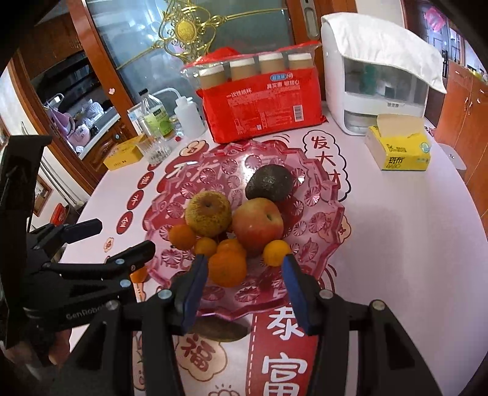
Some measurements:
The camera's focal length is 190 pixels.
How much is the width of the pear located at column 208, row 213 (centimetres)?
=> ~6.7 cm
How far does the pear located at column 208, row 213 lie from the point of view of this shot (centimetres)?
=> ~24.8 cm
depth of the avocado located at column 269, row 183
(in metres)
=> ~0.251 m
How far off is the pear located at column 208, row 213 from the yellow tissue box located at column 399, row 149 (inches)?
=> ~14.2 in
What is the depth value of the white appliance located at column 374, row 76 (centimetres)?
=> ~23.1 cm
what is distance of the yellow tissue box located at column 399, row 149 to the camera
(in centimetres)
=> ~24.7 cm
